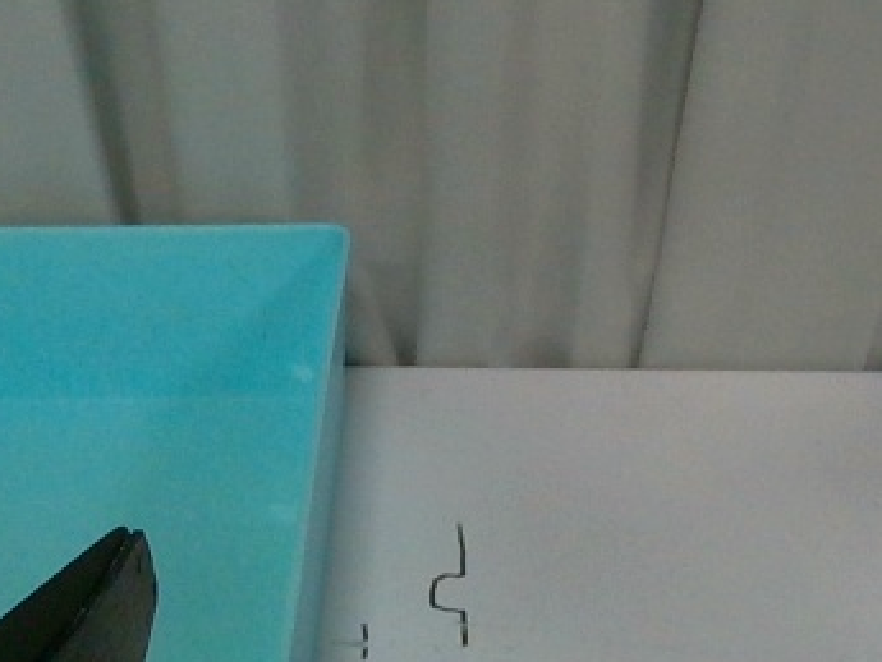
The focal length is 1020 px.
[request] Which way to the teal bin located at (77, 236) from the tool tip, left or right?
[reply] left
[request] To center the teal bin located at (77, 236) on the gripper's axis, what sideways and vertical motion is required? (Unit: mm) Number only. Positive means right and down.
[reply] (-195, 145)
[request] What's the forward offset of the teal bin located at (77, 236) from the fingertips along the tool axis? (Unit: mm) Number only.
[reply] 378
